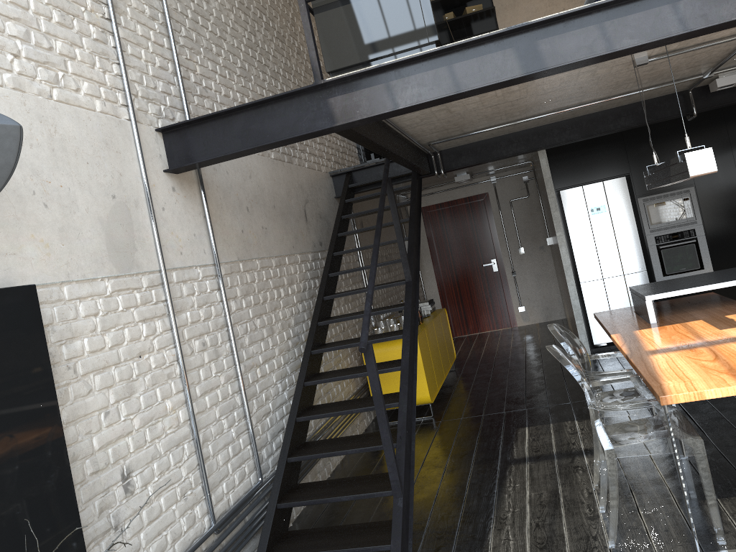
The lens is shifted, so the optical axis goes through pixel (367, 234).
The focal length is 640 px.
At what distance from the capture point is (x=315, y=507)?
4.28 metres

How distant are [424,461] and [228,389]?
185 centimetres

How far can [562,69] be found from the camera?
3.03m

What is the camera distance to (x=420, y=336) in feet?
19.8

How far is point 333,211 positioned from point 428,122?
1935 millimetres

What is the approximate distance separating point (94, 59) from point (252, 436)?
2.24 m

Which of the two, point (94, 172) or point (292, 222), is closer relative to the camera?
point (94, 172)

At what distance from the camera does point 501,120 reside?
5.38 meters

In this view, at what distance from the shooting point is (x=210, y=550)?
10.1ft

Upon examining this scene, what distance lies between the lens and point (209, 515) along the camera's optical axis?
318 cm

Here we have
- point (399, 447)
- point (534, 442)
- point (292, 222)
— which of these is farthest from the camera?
point (292, 222)

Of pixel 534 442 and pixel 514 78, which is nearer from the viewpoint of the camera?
pixel 514 78

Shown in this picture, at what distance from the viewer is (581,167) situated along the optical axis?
7.16 m

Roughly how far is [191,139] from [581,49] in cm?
207

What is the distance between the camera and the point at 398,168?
6485 mm

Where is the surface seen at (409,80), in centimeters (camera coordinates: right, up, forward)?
(21, 78, 320)

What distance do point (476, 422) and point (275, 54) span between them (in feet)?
12.1

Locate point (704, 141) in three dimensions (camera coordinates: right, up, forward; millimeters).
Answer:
(3627, 1006, 6850)

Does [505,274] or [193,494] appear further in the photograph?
[505,274]

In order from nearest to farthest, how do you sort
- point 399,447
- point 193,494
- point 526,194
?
1. point 193,494
2. point 399,447
3. point 526,194

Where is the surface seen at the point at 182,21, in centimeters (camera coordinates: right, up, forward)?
(-119, 136, 408)

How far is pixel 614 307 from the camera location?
279 inches

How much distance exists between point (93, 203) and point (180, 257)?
0.69 metres
